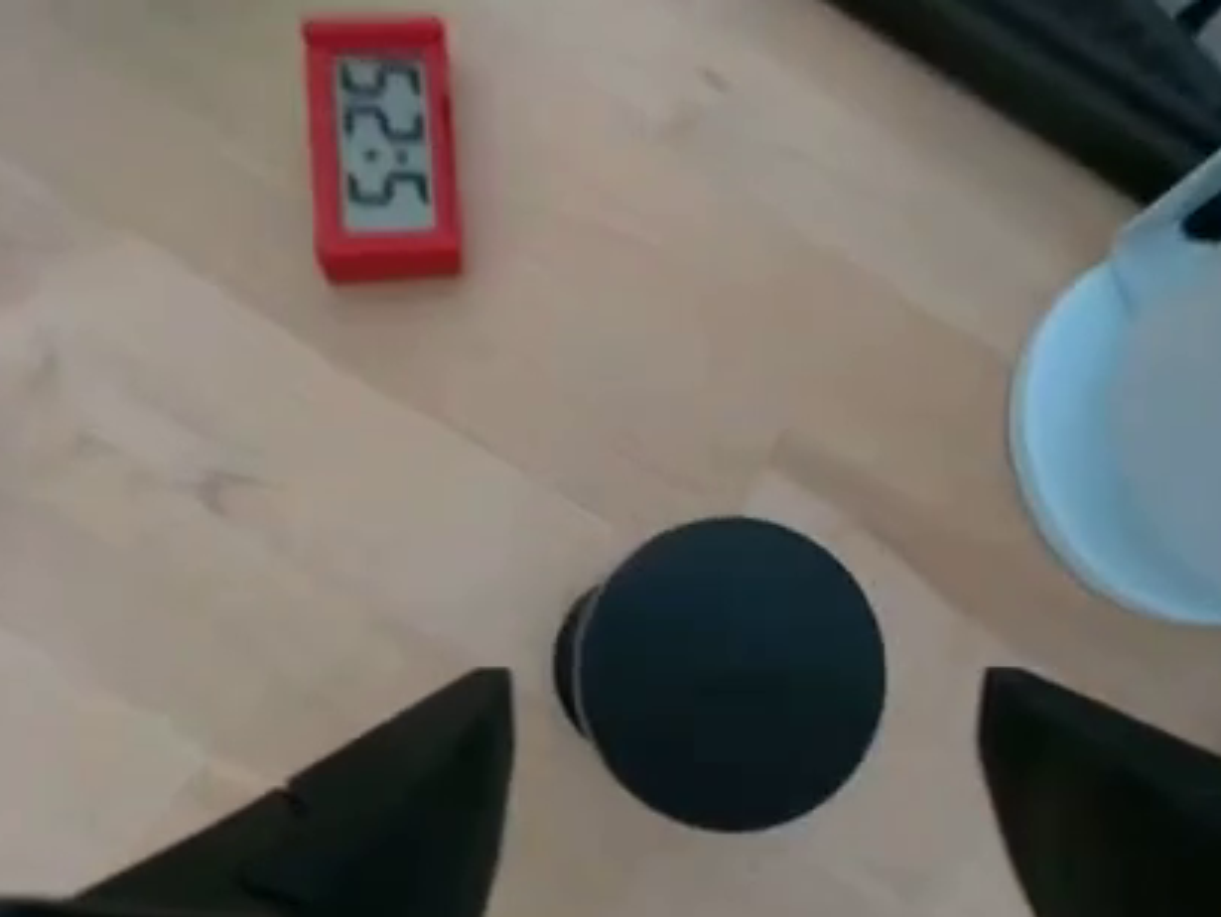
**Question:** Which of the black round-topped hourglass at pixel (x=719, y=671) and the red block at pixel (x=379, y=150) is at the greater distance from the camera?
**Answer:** red block

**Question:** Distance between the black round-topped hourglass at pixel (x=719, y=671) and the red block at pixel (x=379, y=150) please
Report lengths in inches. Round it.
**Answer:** 7

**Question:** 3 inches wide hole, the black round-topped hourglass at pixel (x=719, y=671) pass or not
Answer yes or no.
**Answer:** Yes.

